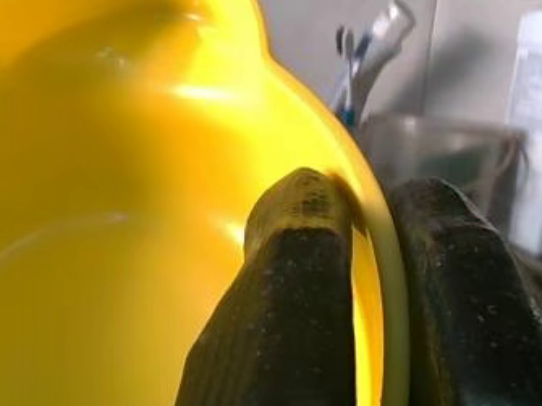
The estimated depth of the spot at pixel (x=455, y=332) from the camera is 6.3 cm.
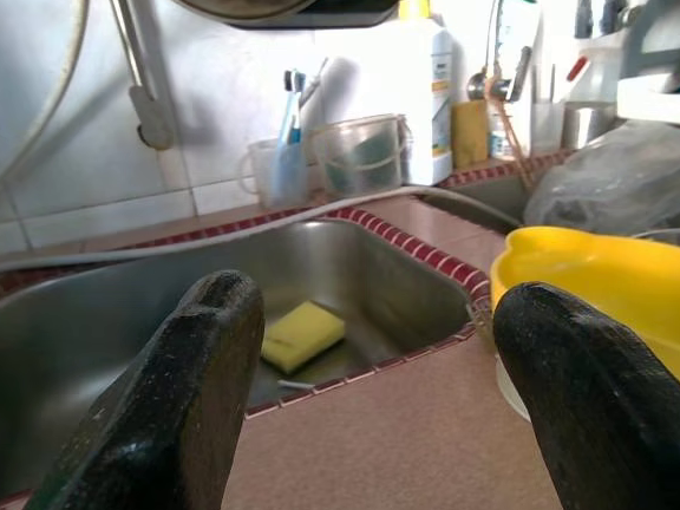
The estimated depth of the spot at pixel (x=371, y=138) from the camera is 55.1 cm.
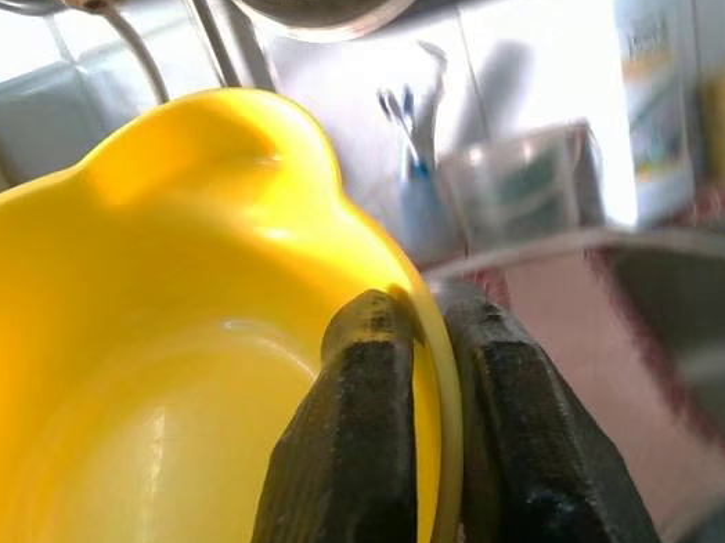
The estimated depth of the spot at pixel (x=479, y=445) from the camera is 6.7 cm.
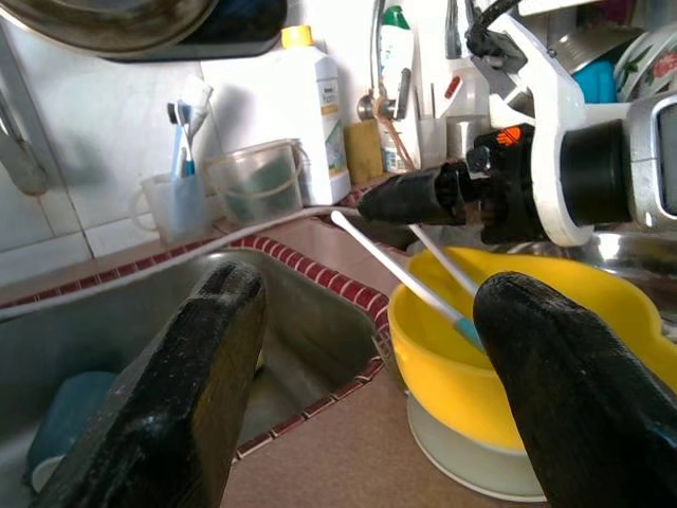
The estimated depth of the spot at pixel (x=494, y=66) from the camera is 21.0 cm.
